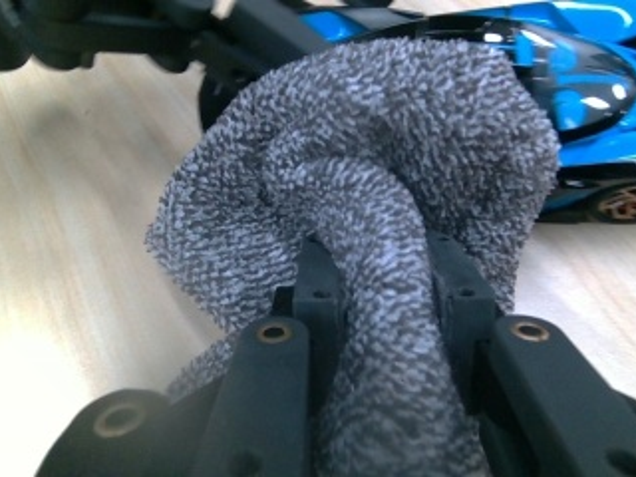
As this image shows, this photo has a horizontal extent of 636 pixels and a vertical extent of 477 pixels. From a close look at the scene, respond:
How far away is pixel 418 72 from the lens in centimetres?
7.7

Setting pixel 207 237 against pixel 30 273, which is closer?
pixel 207 237

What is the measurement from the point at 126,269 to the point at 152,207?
0.077ft

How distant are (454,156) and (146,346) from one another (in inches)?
4.10

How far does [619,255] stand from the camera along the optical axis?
115mm

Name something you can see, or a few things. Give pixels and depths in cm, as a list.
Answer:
- bunched grey knitted cloth (384, 128): 8.0 cm

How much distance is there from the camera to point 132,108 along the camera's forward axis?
7.09 inches

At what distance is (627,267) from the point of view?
11.4cm

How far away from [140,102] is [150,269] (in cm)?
7.8

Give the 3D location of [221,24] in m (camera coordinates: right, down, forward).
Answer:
(-0.020, -0.045, 0.092)

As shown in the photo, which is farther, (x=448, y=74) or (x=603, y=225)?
(x=603, y=225)

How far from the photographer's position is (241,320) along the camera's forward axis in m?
0.088

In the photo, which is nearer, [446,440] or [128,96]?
[446,440]

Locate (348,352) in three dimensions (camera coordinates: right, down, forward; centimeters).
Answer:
(0.5, 1.9, 7.0)

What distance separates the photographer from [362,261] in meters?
0.076

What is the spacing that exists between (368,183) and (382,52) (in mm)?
24

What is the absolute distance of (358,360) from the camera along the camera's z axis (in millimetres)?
68

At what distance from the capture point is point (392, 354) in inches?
2.58
